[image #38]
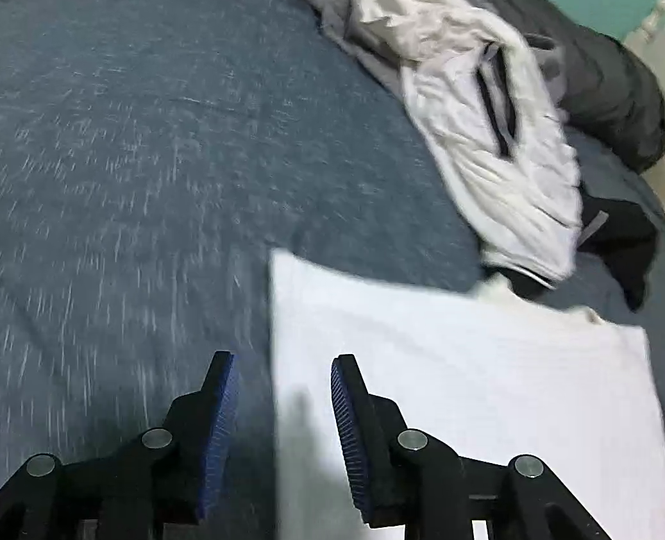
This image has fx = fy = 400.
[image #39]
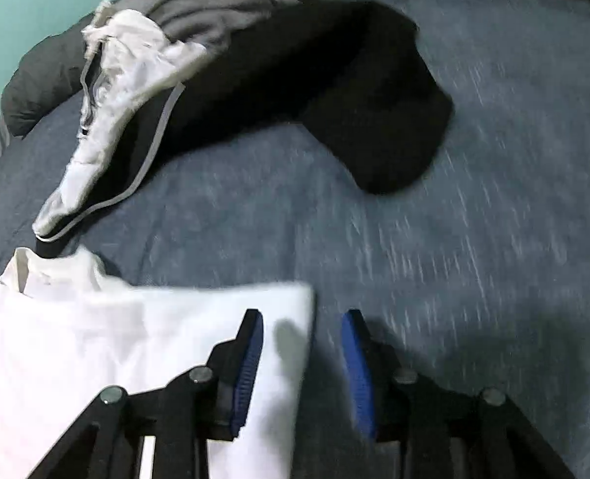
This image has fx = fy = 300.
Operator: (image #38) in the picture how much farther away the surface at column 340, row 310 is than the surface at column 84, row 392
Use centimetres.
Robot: approximately 6.7 centimetres
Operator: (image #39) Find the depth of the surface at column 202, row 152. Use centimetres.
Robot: approximately 25.9 centimetres
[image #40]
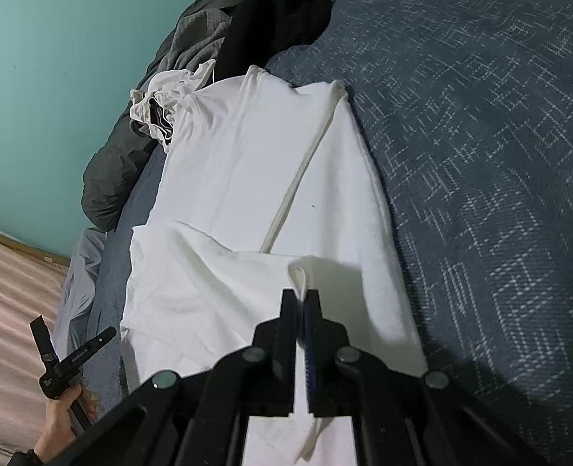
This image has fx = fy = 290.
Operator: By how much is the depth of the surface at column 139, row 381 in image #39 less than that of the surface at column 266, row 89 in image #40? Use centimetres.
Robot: 14.1 centimetres
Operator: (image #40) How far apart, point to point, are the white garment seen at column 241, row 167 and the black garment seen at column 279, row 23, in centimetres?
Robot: approximately 21.7 centimetres
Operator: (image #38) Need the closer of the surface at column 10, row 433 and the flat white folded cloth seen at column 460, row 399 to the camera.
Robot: the surface at column 10, row 433
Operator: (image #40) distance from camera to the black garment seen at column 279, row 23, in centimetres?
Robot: approximately 30.6 centimetres
